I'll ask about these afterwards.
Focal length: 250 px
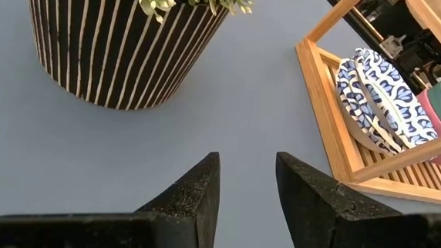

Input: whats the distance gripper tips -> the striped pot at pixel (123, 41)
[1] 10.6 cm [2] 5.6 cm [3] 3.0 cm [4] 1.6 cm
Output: [1]
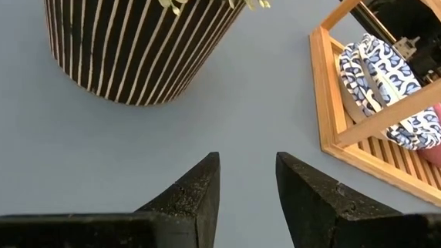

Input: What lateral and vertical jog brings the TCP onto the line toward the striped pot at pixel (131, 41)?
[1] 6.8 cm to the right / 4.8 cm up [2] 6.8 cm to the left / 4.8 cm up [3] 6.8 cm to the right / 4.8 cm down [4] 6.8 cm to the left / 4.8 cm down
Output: [2]
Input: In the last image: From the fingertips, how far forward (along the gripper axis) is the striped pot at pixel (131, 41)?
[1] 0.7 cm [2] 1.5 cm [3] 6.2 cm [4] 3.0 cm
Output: [3]
